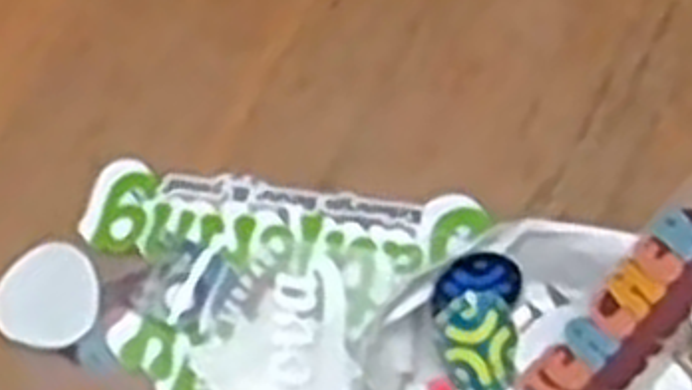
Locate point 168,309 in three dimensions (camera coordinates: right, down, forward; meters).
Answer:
(-0.099, 0.064, 0.855)

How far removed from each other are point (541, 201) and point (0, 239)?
315 millimetres

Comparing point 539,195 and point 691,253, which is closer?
point 691,253

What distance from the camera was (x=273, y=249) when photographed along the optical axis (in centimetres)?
86.1

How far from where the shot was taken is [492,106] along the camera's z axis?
0.886 m

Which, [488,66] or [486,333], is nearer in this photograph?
[486,333]

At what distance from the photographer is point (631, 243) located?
791 millimetres

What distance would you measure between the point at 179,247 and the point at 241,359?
7.5 cm

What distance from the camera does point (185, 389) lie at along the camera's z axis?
0.840 meters

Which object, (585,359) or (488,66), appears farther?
(488,66)

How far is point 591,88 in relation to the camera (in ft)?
2.883

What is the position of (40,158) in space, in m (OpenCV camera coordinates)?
(-0.181, -0.022, 0.913)

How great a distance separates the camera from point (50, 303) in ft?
2.848

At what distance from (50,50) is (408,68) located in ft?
0.733

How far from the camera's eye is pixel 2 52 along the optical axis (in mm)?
948

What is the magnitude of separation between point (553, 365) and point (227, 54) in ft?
0.930

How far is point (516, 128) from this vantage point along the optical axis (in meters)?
0.878

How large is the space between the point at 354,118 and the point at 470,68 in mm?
76

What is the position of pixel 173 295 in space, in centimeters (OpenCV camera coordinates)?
(-9.6, 5.6, 85.7)

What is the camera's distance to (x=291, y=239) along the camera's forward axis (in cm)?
86.1

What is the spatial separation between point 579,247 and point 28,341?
31.2 centimetres
